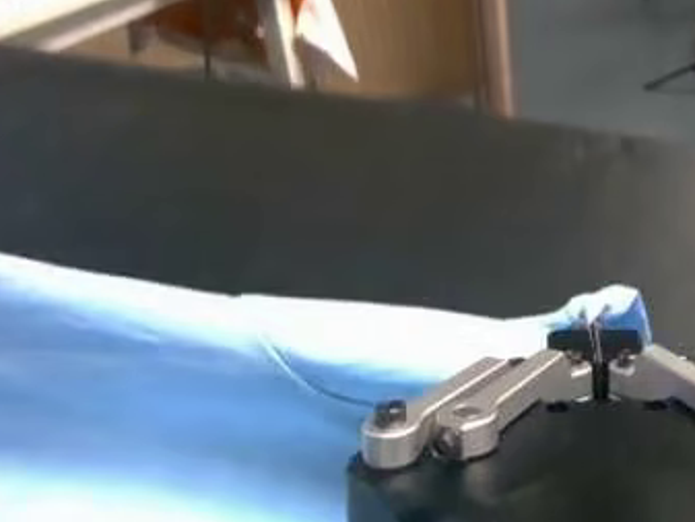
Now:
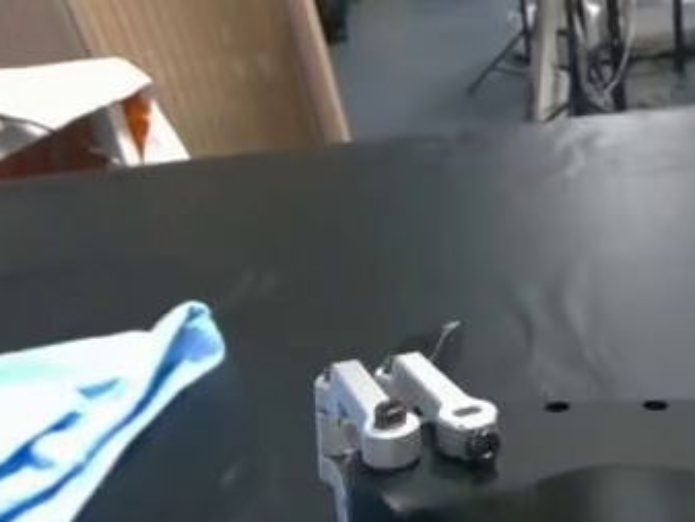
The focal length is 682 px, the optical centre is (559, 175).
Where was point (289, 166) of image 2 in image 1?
[407, 136]
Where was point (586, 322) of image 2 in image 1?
out of view
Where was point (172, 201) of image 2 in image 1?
[264, 154]
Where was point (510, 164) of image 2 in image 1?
[682, 224]
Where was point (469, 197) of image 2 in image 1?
[616, 271]
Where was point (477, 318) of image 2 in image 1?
out of view
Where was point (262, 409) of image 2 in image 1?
out of view
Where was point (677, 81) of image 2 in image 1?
out of view
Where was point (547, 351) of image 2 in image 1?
out of view
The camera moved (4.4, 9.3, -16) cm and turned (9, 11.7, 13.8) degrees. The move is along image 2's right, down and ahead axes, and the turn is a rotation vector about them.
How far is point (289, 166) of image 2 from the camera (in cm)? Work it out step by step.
Same point in image 1: (407, 136)
Lens distortion: small
Corrected for the turn = (407, 136) rotated by (-9, -11.7, -13.8) degrees = (259, 302)
Shift in y = 302 - 166 = 136 px
Pixels from centre = 302 - 175 = 127 px
Depth = (focal length · move down - pixels from centre · move ahead) / shift = (682 · 9.3 - 127 · (-16)) / 136 = (6342.6 - (-2032)) / 136 = 8374.6 / 136 = 61.6 cm
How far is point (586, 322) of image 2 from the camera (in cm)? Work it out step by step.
Same point in image 1: out of view, so can't triangulate
Depth ≈ 36.5 cm
